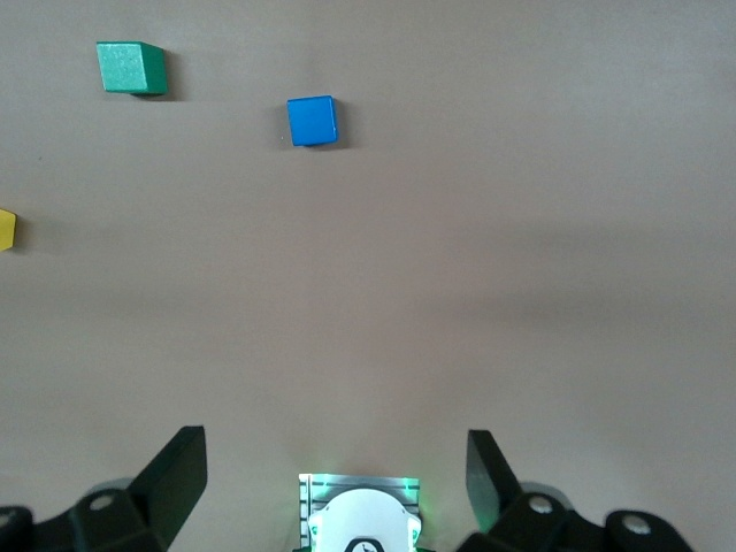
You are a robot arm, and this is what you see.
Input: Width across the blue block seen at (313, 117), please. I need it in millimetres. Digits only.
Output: 52
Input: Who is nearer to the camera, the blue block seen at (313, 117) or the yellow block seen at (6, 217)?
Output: blue block
